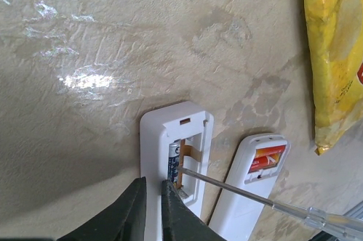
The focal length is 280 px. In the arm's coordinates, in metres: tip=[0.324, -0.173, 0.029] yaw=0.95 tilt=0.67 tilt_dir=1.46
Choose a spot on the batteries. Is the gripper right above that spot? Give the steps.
Batteries: pixel (174, 159)
Spot straight below the gripper: (151, 182)
Error right in the picture ≈ 0.014 m
Error up in the picture ≈ 0.011 m
Picture right, in the arm's axes = (cos(yaw), sin(yaw)) = (cos(0.95), sin(0.95)) = (0.582, 0.813)
Picture up, in the arm's axes = (-sin(yaw), cos(yaw)) = (-0.813, 0.582)
Move = error right * picture right + error up * picture up = 0.014 * (0.582, 0.813) + 0.011 * (-0.813, 0.582) = (-0.001, 0.018) m
Target = tip + move = (0.324, -0.173) + (-0.001, 0.018) = (0.323, -0.155) m
Distance to move = sqrt((-0.001)^2 + 0.018^2) = 0.018 m
Lined up (within 0.02 m)? 0.018 < 0.02, so yes
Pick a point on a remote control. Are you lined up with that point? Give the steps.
Remote control: pixel (176, 122)
Spot straight below the gripper: (151, 182)
Error right in the picture ≈ 0.015 m
Error up in the picture ≈ 0.033 m
Picture right, in the arm's axes = (cos(yaw), sin(yaw)) = (cos(0.95), sin(0.95)) = (0.582, 0.813)
Picture up, in the arm's axes = (-sin(yaw), cos(yaw)) = (-0.813, 0.582)
Move = error right * picture right + error up * picture up = 0.015 * (0.582, 0.813) + 0.033 * (-0.813, 0.582) = (-0.018, 0.031) m
Target = tip + move = (0.324, -0.173) + (-0.018, 0.031) = (0.306, -0.142) m
Distance to move = sqrt((-0.018)^2 + 0.031^2) = 0.036 m
Lined up (within 0.02 m)? 0.036 >= 0.02, so no
